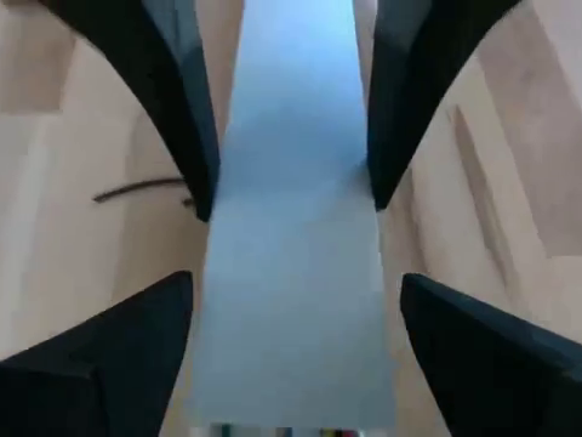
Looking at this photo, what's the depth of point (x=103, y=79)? about 21.7 cm
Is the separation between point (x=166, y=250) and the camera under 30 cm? yep
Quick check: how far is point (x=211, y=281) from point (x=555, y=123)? about 20.4 cm
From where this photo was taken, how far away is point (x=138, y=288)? about 17.2 cm
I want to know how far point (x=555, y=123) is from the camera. about 21.6 cm
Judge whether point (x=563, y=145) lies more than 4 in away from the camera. yep
